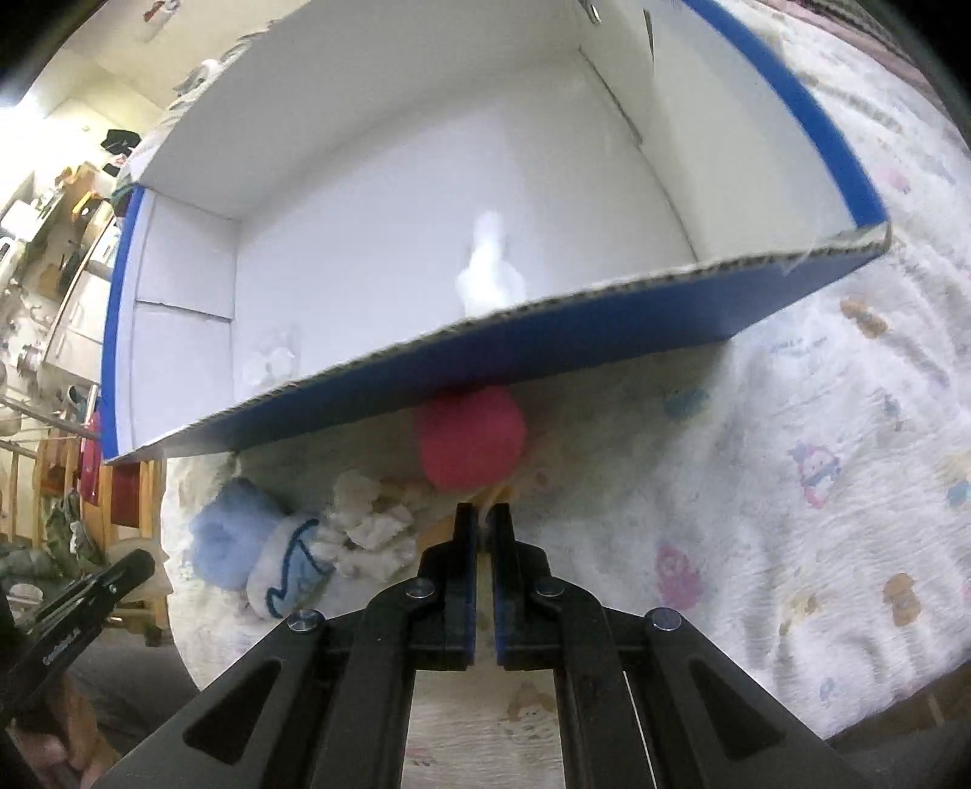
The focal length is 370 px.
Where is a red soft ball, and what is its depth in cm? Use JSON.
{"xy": [470, 436], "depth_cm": 14.1}
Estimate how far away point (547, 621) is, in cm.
7.1
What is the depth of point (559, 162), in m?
0.159
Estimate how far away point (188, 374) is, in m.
0.210
